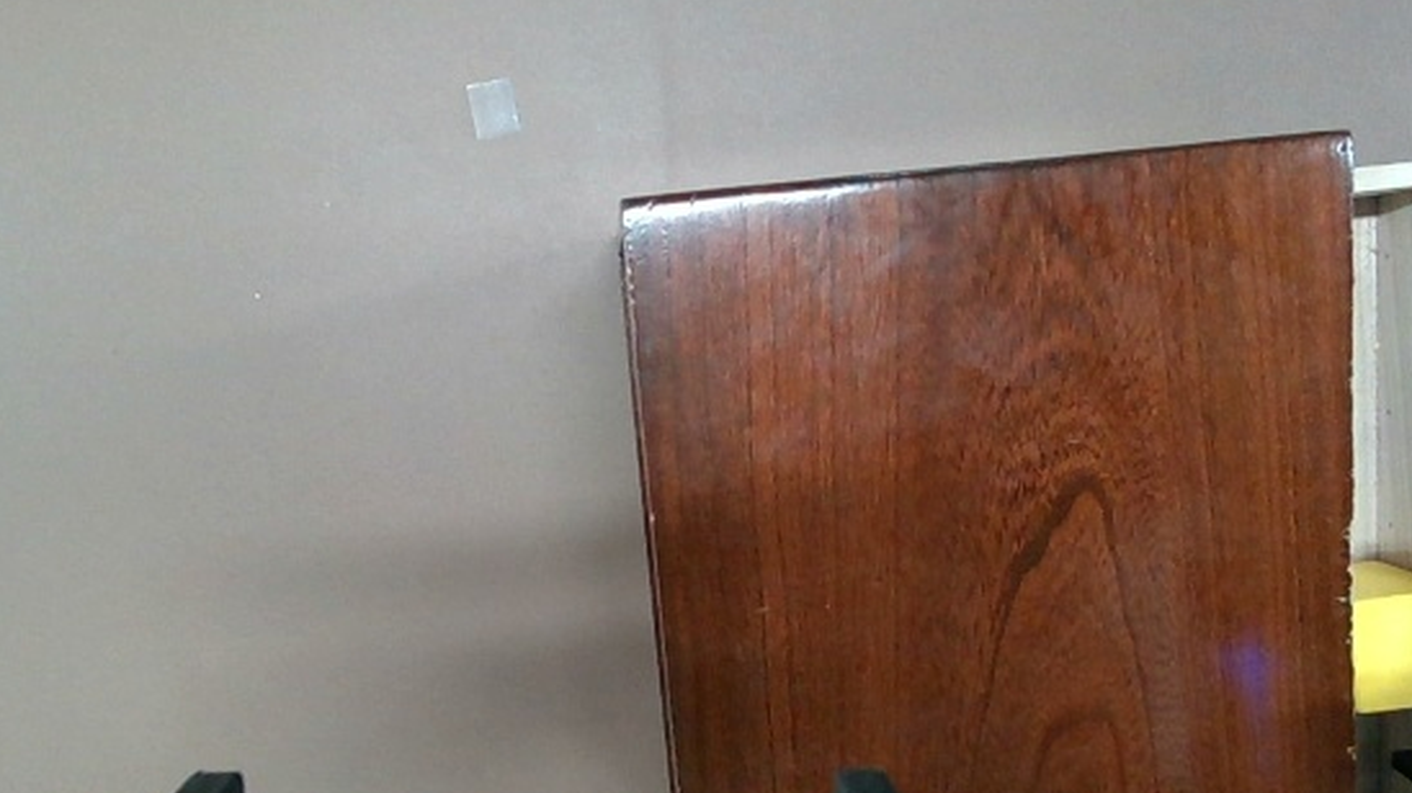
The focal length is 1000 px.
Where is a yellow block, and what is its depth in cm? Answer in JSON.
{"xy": [1384, 588], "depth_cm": 41.7}
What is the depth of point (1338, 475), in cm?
36.0
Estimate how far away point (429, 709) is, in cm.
58.5
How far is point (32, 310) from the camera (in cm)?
55.5
